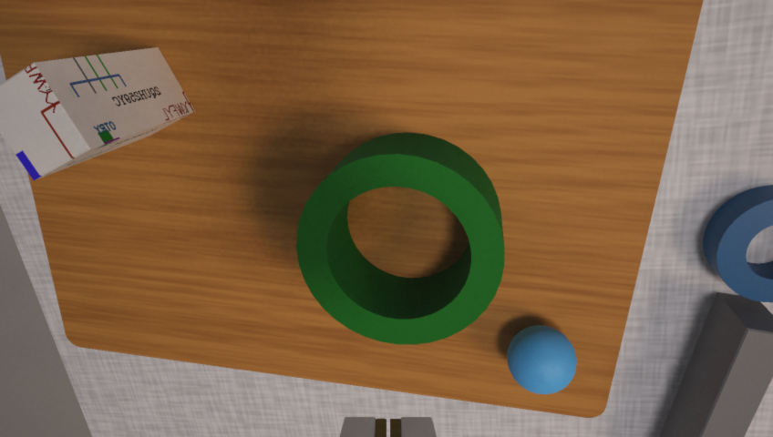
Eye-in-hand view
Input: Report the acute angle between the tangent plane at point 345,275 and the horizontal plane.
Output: About 90°.
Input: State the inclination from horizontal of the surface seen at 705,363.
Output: About 90°.
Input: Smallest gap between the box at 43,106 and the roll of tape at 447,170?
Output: About 8.9cm.
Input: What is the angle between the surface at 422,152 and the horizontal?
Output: About 90°.
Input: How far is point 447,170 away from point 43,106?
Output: About 17.9cm.
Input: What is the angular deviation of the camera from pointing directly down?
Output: About 24°.
